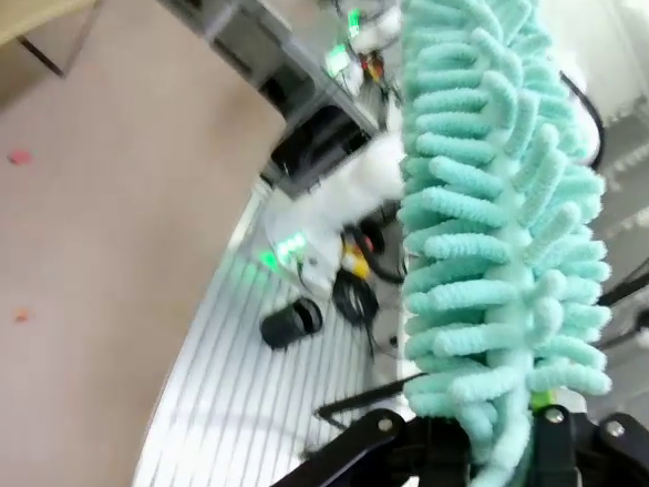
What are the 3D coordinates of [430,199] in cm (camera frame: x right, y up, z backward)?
(3.0, 1.3, -11.0)

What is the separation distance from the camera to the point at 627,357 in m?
1.889

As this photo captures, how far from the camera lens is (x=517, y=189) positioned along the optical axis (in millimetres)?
106

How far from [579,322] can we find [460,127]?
0.234 ft

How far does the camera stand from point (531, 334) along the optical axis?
93 mm

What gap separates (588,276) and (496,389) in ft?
0.173

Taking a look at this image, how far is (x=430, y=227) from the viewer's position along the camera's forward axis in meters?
0.114

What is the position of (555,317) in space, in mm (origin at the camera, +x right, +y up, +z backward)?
(59, -18, -89)

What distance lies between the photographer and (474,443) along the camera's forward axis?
0.087 metres

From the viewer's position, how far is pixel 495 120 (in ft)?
0.367

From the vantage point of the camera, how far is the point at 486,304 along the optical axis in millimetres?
100

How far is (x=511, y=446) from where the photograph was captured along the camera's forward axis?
0.080 metres

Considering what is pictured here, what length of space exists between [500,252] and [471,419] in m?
0.045

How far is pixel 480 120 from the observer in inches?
4.50

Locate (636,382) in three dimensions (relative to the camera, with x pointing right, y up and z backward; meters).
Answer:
(1.899, -0.814, -1.804)

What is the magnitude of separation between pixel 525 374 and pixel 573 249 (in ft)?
0.137
